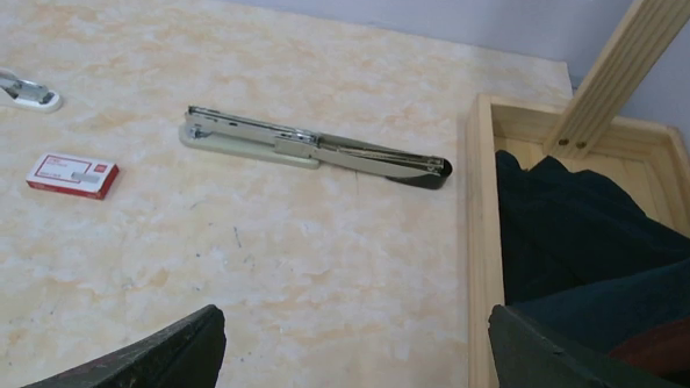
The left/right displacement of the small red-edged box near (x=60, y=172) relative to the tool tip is 11.4 inches left.
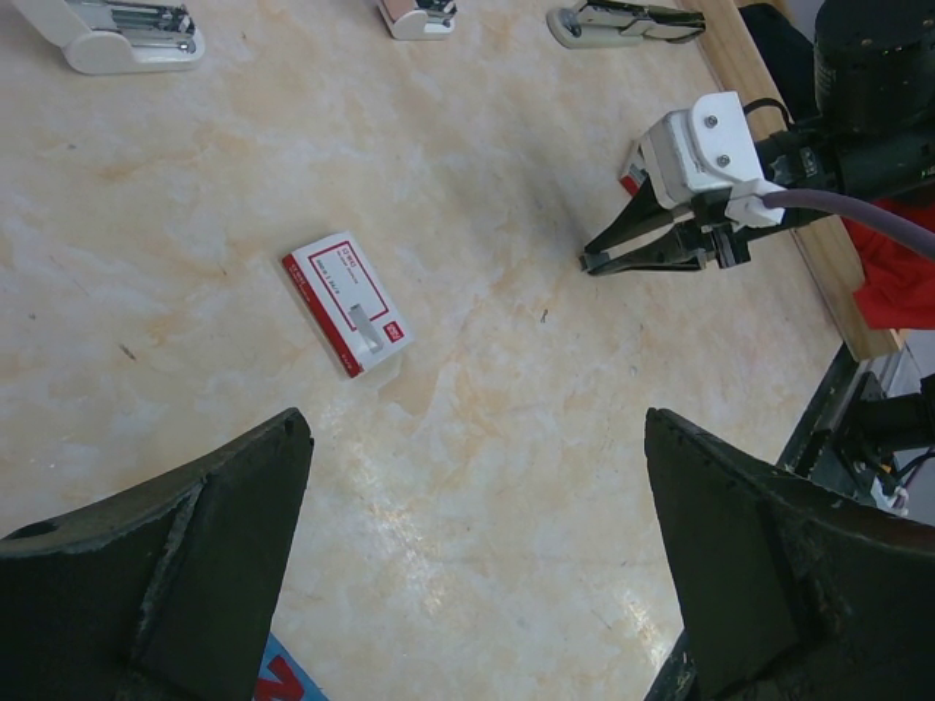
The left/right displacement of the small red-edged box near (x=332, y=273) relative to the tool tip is 2.9 inches left.
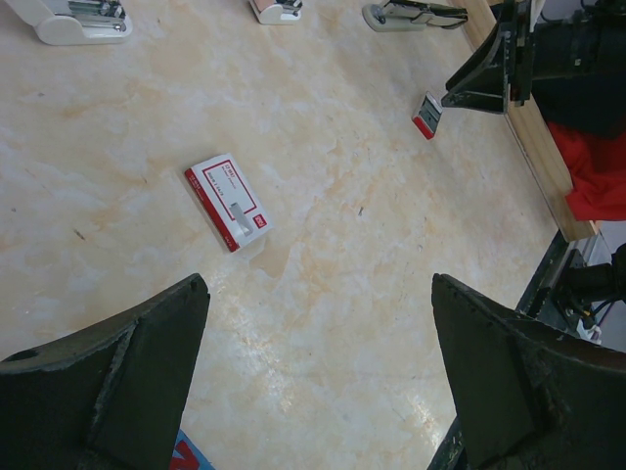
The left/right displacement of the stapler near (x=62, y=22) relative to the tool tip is 6.4 inches left.
